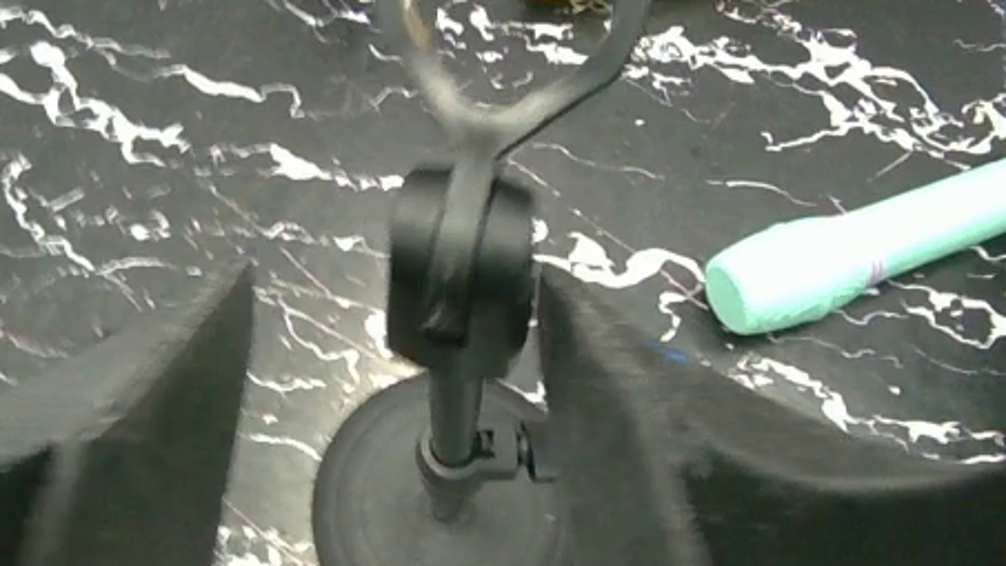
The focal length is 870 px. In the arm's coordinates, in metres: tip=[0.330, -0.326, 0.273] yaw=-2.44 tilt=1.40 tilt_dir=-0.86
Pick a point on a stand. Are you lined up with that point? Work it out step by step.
Stand: pixel (443, 549)
Going straight down, the gripper lands at: (413, 519)
Error right in the picture: about 0.012 m
Error up in the picture: about -0.013 m
Picture right, in the arm's axes = (cos(yaw), sin(yaw)) = (cos(-2.44), sin(-2.44)) = (-0.764, -0.645)
Picture up, in the arm's axes = (-sin(yaw), cos(yaw)) = (0.645, -0.764)
Move = error right * picture right + error up * picture up = 0.012 * (-0.764, -0.645) + (-0.013) * (0.645, -0.764) = (-0.018, 0.002) m
New position = tip + move = (0.330, -0.326) + (-0.018, 0.002) = (0.312, -0.324) m
Length of the move = sqrt((-0.018)^2 + 0.002^2) = 0.018 m
Lined up (within 0.02 m)? 0.018 < 0.02, so yes
